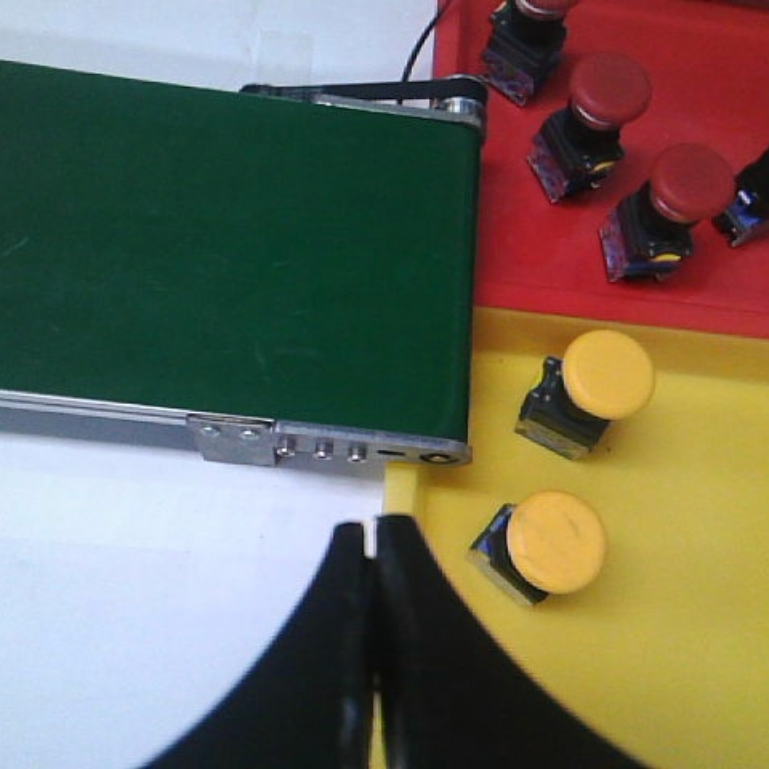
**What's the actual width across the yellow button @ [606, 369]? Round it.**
4 cm

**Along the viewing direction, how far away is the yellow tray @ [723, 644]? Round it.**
36 cm

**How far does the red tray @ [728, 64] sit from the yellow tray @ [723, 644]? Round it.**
33 cm

